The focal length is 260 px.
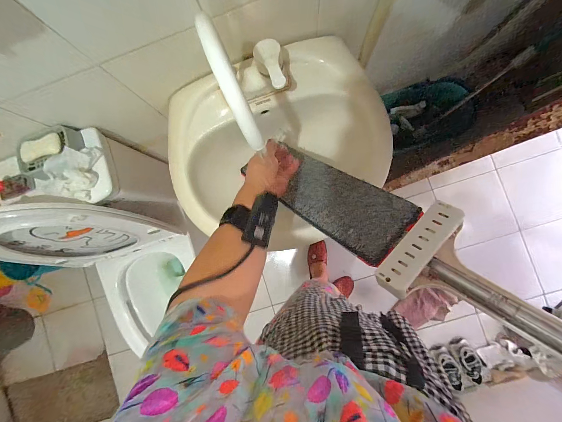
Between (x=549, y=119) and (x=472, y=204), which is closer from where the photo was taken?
(x=549, y=119)

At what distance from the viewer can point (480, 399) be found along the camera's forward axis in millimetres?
1031

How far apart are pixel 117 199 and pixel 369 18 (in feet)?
2.280

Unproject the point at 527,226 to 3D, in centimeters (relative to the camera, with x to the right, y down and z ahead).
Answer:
(121.2, 7.7, 126.6)

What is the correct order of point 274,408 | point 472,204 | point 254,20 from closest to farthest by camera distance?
point 274,408
point 254,20
point 472,204

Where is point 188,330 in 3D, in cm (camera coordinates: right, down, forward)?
(-8.5, 11.0, 23.7)

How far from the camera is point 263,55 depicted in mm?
460

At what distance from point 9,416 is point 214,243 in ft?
6.964

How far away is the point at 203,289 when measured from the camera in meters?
0.294

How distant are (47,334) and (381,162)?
6.231 ft

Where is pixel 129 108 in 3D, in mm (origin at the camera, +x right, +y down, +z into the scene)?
(-349, -234, 591)

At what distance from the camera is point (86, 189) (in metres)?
0.567

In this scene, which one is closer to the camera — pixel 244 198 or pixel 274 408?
pixel 274 408

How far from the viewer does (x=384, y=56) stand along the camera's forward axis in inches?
38.31

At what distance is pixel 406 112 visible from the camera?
1.069 meters

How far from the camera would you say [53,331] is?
1424 mm

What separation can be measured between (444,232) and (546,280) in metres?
1.414

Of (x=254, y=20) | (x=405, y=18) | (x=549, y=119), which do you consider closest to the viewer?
(x=549, y=119)

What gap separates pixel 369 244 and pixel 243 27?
0.446 m

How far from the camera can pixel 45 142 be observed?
556mm

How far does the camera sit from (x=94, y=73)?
18.30 inches

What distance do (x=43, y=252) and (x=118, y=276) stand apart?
10.48 inches

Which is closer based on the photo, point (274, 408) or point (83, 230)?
point (274, 408)
